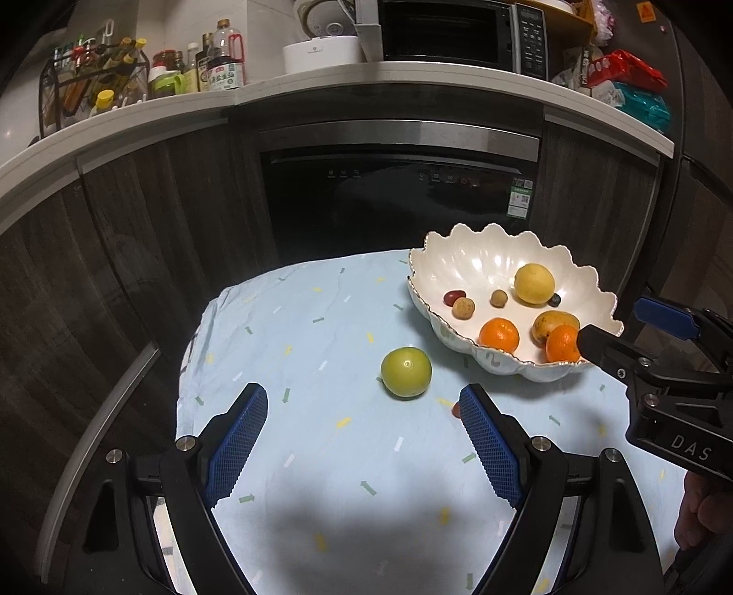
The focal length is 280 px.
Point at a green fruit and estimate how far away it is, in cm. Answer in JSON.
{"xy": [406, 366], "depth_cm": 24.5}
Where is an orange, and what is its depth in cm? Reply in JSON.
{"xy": [500, 333], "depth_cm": 26.6}
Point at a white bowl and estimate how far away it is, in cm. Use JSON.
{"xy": [477, 263], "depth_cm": 39.9}
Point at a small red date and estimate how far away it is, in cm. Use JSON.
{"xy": [451, 296], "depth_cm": 34.5}
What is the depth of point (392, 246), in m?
0.63
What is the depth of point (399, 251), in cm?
47.8
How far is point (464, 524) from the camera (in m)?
0.16
